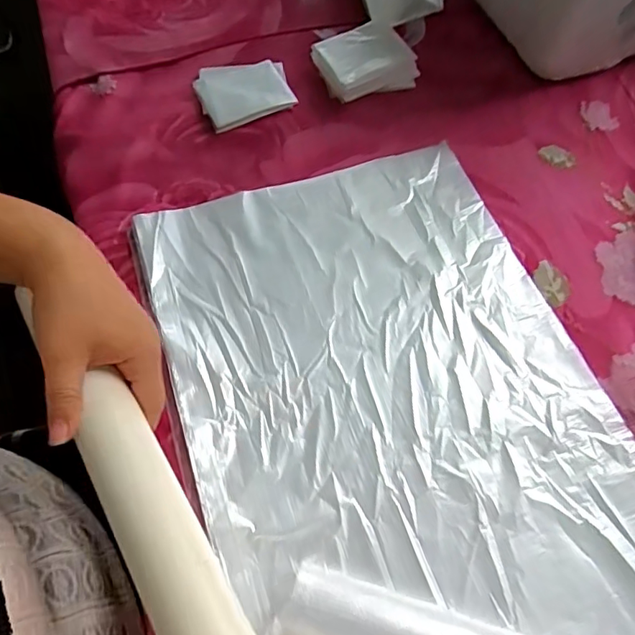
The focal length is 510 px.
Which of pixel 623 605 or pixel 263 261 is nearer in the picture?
pixel 623 605

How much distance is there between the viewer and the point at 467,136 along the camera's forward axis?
490mm

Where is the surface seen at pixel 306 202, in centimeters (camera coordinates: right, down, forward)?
(-1.0, -9.9, 43.9)

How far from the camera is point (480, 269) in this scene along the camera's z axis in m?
0.418

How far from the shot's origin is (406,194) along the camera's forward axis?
449mm

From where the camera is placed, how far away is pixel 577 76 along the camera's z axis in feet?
1.713

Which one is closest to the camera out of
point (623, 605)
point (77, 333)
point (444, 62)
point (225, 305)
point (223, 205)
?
point (77, 333)

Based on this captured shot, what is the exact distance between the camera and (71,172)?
474mm

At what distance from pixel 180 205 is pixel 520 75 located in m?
0.368

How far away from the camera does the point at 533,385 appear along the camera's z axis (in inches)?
14.77

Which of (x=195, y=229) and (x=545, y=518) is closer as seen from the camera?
(x=545, y=518)

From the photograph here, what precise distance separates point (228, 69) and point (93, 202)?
0.188 meters

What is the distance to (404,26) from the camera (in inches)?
21.33

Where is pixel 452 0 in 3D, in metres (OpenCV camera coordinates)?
(0.147, -0.344, 0.555)

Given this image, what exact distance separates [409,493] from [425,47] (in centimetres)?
45.1

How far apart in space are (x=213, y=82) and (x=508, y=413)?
39.8 centimetres

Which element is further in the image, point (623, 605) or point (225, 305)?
point (225, 305)

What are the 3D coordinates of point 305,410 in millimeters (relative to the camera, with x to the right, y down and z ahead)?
(-8, 66, 365)

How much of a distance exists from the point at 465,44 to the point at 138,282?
1.349ft

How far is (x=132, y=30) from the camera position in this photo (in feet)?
1.768

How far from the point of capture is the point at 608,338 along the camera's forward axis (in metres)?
0.398

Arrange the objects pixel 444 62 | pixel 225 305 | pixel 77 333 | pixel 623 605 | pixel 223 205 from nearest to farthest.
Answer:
pixel 77 333 → pixel 623 605 → pixel 225 305 → pixel 223 205 → pixel 444 62

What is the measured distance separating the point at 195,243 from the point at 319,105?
19.4 centimetres
